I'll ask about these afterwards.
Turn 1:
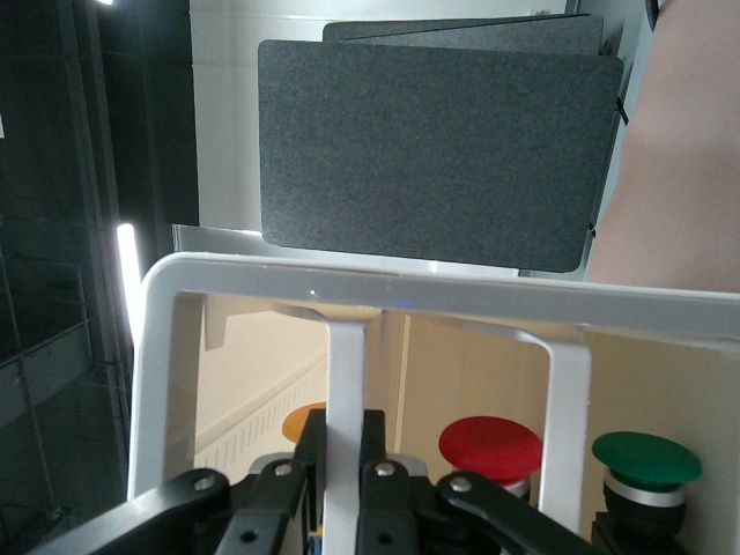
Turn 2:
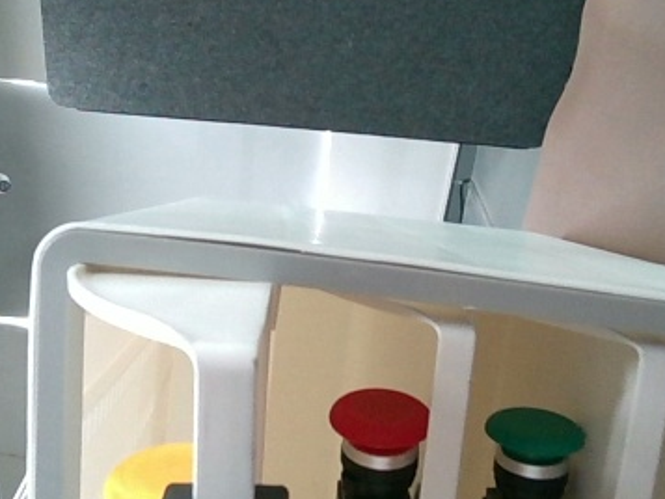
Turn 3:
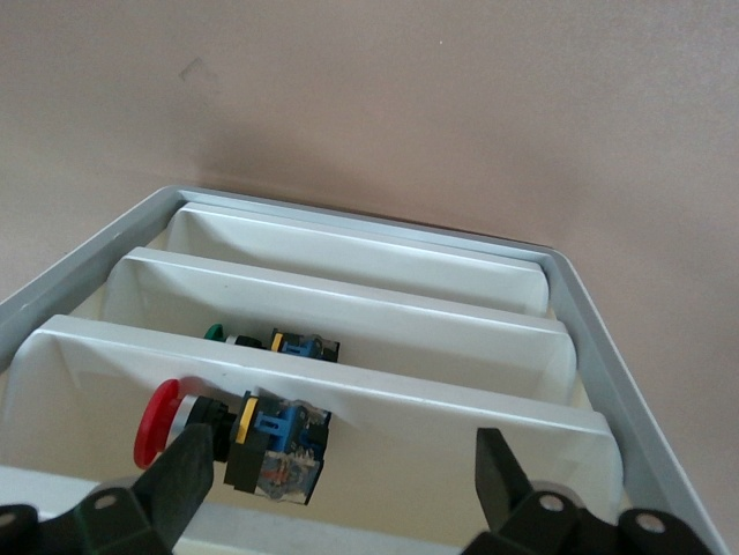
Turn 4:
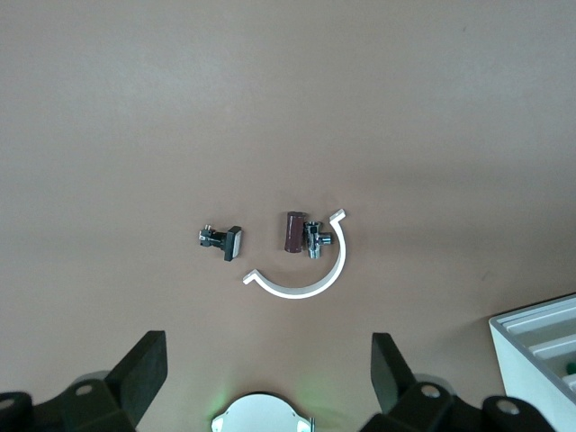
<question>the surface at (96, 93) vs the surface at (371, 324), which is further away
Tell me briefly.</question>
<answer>The surface at (371, 324) sits farther back.</answer>
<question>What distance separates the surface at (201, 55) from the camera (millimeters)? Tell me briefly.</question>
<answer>Approximately 497 mm.</answer>
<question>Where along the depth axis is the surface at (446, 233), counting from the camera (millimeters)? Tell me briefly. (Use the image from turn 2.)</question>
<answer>Roughly 399 mm from the viewpoint.</answer>
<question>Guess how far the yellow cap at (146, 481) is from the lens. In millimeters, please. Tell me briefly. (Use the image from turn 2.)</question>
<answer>It's roughly 235 mm from the lens.</answer>
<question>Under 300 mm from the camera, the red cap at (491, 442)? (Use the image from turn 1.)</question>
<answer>yes</answer>
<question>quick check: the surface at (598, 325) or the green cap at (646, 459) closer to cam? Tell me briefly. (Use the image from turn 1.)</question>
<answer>That's the surface at (598, 325).</answer>
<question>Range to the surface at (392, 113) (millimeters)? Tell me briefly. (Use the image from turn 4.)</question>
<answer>Close to 512 mm.</answer>
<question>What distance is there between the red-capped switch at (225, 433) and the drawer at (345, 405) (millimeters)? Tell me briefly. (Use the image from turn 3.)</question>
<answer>Approximately 52 mm.</answer>
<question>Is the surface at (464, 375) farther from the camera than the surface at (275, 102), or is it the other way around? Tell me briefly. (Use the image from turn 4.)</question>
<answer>the surface at (464, 375)</answer>
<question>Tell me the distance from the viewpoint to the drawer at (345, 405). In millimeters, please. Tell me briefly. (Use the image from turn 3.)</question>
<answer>193 mm from the camera.</answer>
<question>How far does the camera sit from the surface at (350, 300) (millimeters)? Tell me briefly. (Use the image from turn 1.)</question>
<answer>It's 137 mm away.</answer>
